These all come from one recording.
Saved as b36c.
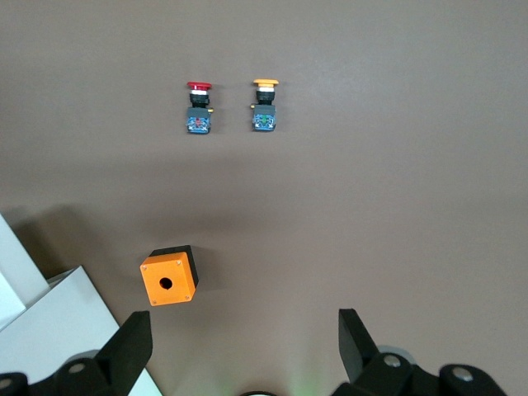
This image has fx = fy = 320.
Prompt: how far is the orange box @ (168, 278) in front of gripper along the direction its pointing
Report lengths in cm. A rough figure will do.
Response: 35 centimeters along the approach axis.

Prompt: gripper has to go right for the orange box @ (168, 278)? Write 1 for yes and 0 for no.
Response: 0

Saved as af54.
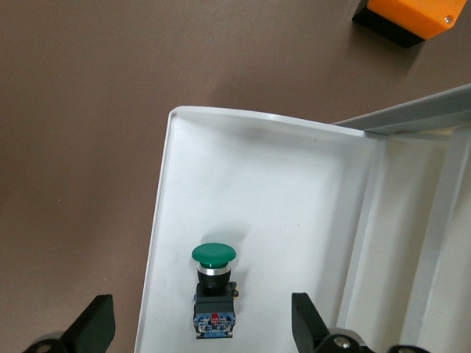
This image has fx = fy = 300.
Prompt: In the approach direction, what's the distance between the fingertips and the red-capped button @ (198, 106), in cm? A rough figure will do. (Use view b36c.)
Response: About 36 centimeters along the axis.

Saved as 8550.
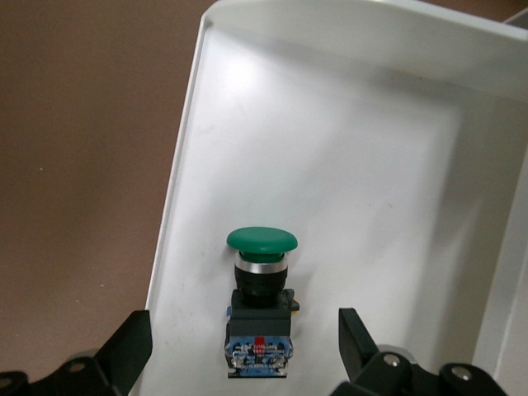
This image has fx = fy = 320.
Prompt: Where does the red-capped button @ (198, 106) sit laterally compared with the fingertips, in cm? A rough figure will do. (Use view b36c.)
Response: Just about 9 centimeters to the left.

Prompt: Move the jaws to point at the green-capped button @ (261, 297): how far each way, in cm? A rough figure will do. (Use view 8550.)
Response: 1 centimeter to the right and 1 centimeter up, then it's aligned.

